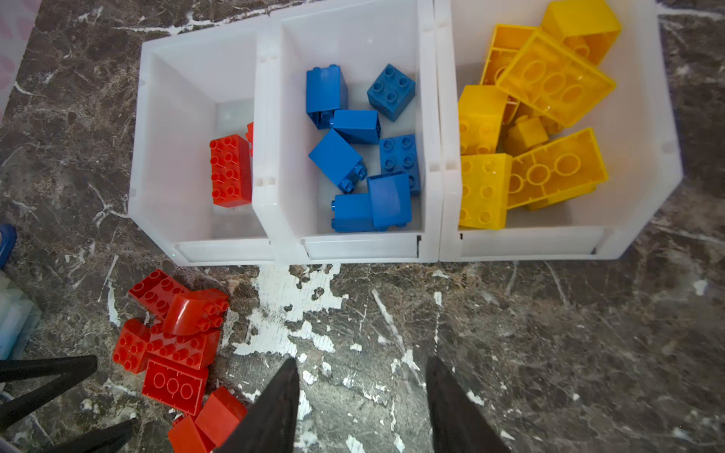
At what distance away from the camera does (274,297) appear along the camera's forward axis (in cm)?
25.5

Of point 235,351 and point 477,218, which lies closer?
point 477,218

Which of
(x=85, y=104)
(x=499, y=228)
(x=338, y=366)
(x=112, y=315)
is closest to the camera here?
(x=499, y=228)

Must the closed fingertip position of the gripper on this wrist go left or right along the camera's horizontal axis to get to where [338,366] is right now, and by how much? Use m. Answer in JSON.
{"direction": "left", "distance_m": 0.020}

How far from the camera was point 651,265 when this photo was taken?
19.8 centimetres

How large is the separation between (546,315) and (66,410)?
0.510 metres

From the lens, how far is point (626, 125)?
5.89 inches

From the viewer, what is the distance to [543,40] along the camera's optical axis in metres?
0.151

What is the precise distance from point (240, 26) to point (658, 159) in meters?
0.285

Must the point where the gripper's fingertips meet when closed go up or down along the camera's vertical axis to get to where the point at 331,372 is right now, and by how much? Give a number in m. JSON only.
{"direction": "down", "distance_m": 0.075}

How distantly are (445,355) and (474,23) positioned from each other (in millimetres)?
249

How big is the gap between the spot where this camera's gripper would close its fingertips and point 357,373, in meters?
0.156

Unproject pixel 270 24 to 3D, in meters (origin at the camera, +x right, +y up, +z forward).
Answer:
(-0.067, 0.144, 0.193)

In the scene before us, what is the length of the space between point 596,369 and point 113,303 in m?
0.479

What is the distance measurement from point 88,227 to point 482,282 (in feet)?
1.476

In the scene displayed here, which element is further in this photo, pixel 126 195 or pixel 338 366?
pixel 126 195

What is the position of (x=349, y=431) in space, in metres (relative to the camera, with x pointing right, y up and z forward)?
(-0.008, -0.172, 0.228)

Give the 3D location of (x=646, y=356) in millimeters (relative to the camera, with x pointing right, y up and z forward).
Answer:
(219, -92, 193)

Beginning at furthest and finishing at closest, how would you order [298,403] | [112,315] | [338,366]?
[112,315]
[338,366]
[298,403]

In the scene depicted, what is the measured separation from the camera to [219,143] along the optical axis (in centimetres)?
25.6

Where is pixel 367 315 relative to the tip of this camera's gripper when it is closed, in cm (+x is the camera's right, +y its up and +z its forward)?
(0.7, -2.6, 14.0)

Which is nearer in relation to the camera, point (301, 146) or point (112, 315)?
point (301, 146)

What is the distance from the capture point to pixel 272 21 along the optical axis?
19.3 centimetres

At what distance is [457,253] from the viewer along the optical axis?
0.189 meters

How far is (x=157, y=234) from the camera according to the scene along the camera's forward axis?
21.8 centimetres

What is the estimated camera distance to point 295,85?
0.210 meters

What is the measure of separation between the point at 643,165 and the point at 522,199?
6.0 centimetres
